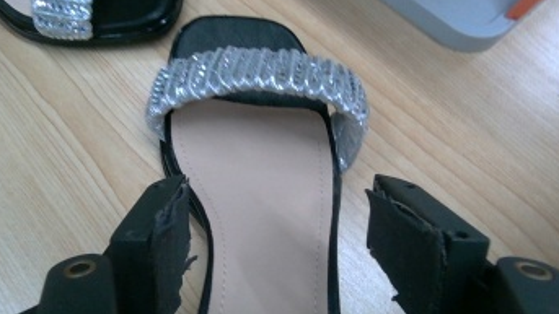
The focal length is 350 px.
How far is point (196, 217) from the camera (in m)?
0.17
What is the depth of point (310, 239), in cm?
15.4
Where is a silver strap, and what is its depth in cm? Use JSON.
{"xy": [54, 13], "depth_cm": 18.5}
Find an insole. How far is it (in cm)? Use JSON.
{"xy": [253, 150], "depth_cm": 17.0}
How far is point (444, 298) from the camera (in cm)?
7.1
